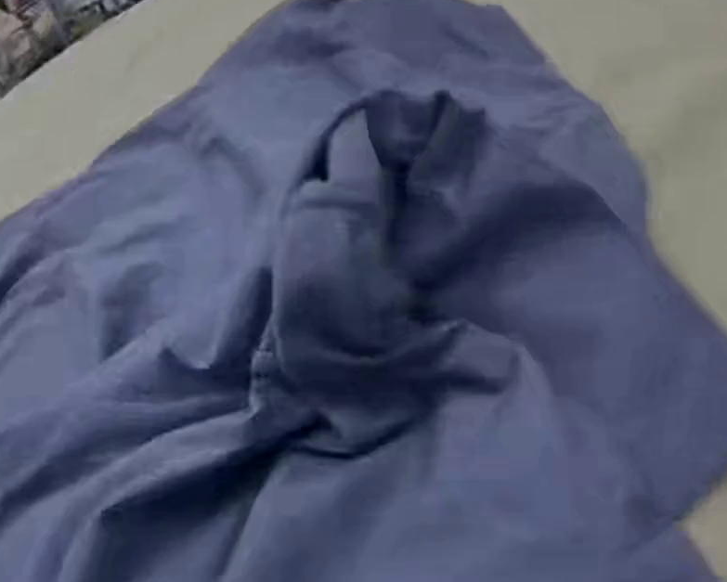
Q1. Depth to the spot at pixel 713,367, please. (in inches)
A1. ~4.6 in

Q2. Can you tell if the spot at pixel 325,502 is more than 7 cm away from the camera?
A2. yep

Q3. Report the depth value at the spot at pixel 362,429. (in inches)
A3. ~5.3 in

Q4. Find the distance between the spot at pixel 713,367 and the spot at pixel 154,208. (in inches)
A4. ~10.5 in

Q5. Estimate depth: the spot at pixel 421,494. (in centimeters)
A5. ~12.3 cm

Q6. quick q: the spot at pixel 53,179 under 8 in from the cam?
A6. nope

